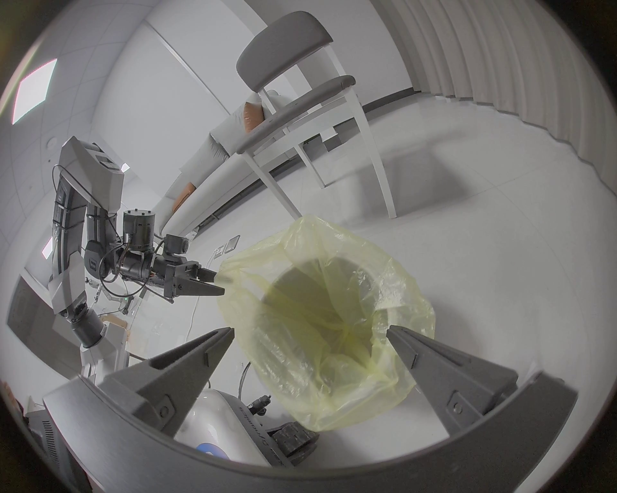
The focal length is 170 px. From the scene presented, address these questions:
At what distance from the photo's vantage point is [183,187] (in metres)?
1.978

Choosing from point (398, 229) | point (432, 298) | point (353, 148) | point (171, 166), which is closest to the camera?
point (432, 298)

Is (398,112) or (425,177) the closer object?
(425,177)

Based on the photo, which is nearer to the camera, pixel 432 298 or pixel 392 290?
pixel 392 290

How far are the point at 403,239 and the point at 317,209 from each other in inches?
17.97

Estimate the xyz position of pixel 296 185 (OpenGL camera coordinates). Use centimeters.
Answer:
(-8.0, 43.7, -114.2)

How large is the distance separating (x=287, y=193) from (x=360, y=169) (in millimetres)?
544

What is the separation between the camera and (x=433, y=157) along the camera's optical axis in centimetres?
58.3

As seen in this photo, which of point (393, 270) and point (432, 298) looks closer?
point (393, 270)

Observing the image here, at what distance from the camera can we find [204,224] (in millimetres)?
2093

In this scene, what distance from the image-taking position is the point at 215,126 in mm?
1599

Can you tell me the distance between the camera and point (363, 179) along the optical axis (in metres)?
0.760

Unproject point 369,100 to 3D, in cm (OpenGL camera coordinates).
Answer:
(70.3, 167.0, -143.9)

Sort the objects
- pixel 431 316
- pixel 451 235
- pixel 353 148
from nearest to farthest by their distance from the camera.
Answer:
1. pixel 431 316
2. pixel 451 235
3. pixel 353 148

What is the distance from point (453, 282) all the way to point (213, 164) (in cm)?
226.0

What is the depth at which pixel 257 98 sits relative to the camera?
48.74 inches

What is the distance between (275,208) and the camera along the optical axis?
1098 millimetres

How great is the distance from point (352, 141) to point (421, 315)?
4.452 feet

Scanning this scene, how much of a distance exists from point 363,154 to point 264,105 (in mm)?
812

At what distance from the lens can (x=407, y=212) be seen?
1.684 feet

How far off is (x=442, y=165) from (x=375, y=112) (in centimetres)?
138.5

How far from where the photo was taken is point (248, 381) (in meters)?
0.438

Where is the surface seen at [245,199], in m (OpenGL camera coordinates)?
(-0.658, 0.495, -1.646)
